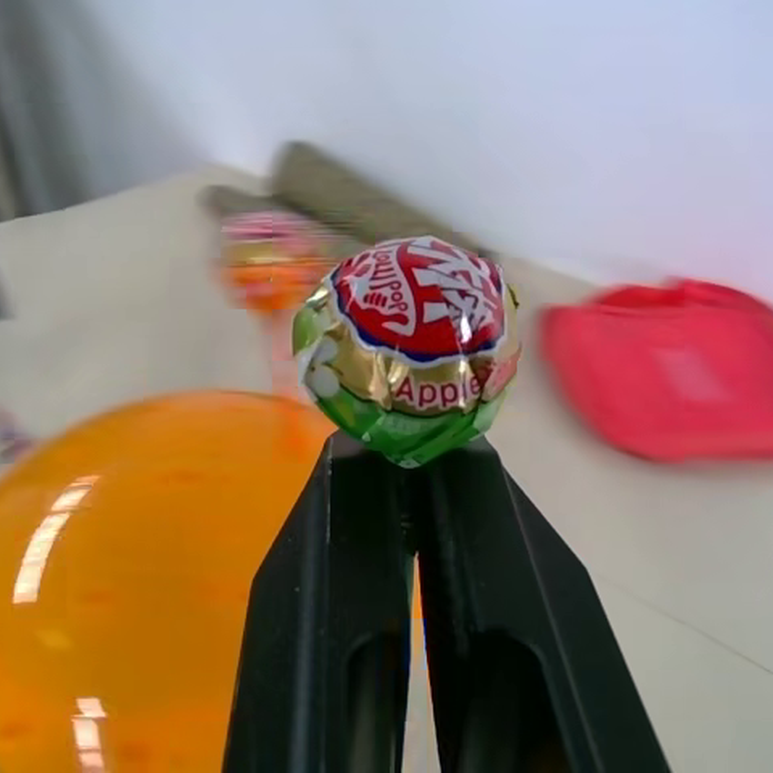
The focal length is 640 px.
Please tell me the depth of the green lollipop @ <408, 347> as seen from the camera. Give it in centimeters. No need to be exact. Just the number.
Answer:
7
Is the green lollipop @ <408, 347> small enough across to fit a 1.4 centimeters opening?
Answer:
No.
